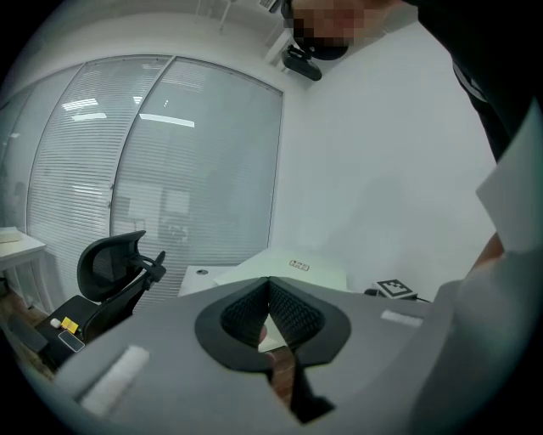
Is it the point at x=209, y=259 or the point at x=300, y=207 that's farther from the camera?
point at x=300, y=207
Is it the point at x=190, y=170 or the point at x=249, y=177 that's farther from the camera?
point at x=249, y=177
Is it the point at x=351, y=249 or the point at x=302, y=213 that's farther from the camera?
point at x=302, y=213
